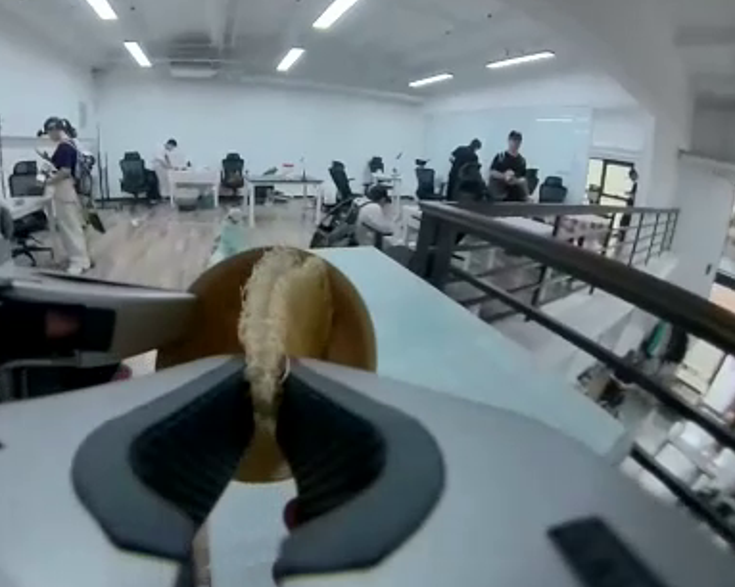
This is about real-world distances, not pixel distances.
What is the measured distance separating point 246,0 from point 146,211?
154.64 inches

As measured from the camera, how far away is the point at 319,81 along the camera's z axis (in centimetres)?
489.7

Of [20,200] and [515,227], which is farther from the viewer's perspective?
[20,200]

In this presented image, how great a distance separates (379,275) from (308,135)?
17.686ft

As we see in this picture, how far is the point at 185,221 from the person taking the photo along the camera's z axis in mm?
3801

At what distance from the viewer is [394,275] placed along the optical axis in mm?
1176

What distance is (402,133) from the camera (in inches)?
239.84

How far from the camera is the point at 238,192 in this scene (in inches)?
214.92

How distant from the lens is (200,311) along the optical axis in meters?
0.14

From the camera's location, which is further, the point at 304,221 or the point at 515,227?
the point at 304,221

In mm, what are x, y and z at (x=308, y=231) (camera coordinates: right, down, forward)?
(-884, -938, 4310)

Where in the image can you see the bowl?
(336, 305)

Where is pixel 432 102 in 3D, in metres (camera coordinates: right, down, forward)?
(1.769, -4.241, 5.976)

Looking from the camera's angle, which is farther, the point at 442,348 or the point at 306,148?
the point at 306,148

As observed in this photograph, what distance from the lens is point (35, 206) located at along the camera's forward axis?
1380 millimetres

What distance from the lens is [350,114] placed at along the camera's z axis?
5.50m

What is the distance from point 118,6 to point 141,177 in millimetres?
3135

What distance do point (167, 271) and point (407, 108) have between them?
611.1 centimetres
